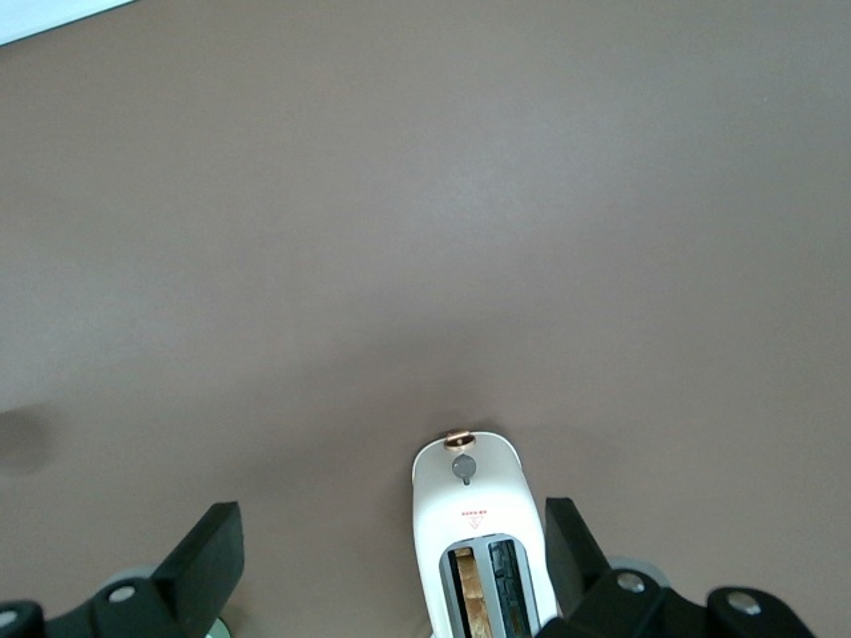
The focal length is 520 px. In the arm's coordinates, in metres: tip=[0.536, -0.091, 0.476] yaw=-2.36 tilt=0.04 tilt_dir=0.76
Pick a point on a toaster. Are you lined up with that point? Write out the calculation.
Toaster: pixel (479, 531)
Going straight down, the gripper lands at: (432, 325)
Gap right in the image ≈ 0.048 m
Gap up in the image ≈ -0.184 m
Image right, in the arm's axes = (cos(yaw), sin(yaw)) = (cos(-2.36), sin(-2.36)) = (-0.710, -0.704)
Image up, in the arm's axes = (-sin(yaw), cos(yaw)) = (0.704, -0.710)
Move = gap right × image right + gap up × image up = 0.048 × (-0.710, -0.704) + (-0.184) × (0.704, -0.710) = (-0.164, 0.097) m
New position = tip + move = (0.536, -0.091) + (-0.164, 0.097) = (0.372, 0.006) m
Length of the move = √((-0.164)² + 0.097²) = 0.191 m
Lined up (within 0.02 m)? 0.191 ≥ 0.02, so no
